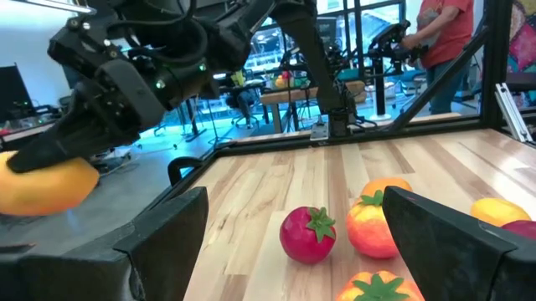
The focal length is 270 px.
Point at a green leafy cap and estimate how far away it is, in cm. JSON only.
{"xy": [321, 222], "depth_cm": 32.3}
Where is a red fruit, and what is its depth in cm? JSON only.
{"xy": [307, 235], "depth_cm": 31.2}
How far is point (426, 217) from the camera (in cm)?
8.1
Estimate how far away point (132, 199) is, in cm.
280.8
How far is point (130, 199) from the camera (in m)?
2.794
